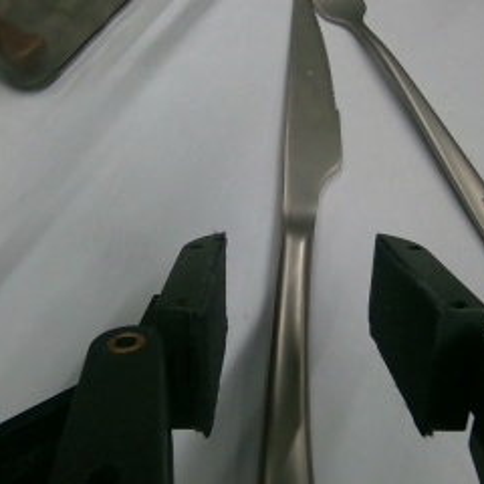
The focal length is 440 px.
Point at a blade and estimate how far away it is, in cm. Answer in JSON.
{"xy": [313, 140], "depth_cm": 16.0}
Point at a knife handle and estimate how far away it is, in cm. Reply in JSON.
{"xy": [287, 458], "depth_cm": 12.2}
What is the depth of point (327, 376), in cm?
13.1
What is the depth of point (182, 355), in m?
0.073
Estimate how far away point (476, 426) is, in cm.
7.1
